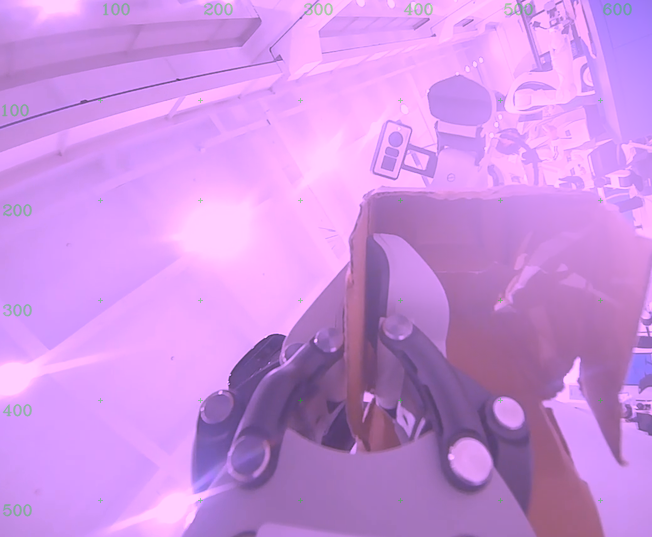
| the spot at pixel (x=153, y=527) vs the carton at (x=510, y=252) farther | spot at pixel (x=153, y=527) |
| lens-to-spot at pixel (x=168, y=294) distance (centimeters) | 374 |
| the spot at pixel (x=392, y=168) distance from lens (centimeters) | 35 |
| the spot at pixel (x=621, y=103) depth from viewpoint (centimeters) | 80 |
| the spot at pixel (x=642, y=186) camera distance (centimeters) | 296 |
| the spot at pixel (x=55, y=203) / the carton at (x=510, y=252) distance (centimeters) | 437 |
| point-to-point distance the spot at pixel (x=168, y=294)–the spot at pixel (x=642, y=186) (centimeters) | 573 |
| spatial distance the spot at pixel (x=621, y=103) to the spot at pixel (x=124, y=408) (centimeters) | 457 |
